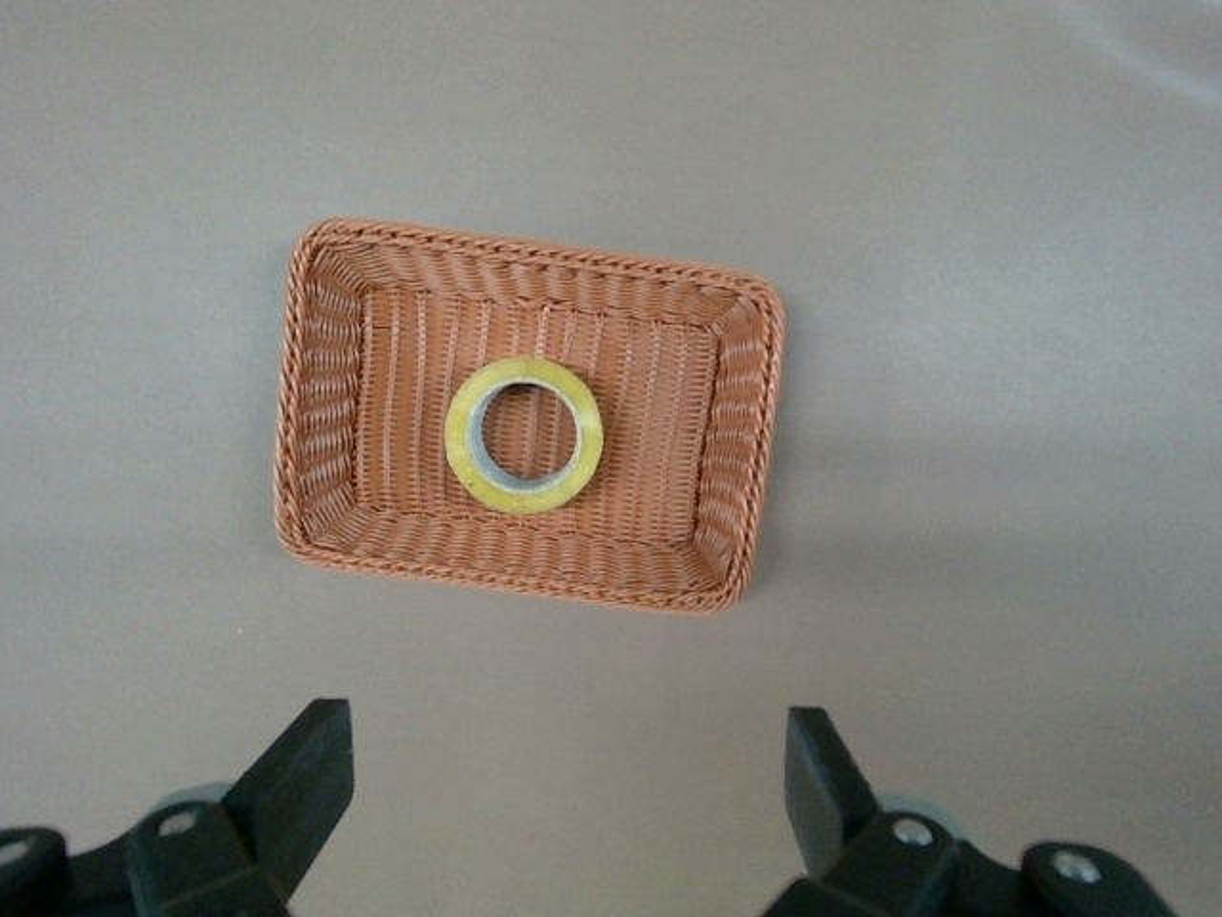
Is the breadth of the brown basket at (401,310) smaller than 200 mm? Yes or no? no
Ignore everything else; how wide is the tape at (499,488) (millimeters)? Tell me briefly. Measured across, the tape at (499,488) comes to 112 mm.
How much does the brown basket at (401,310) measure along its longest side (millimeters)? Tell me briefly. The length of the brown basket at (401,310) is about 345 mm.
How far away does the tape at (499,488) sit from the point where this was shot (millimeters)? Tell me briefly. The depth of the tape at (499,488) is 533 mm.
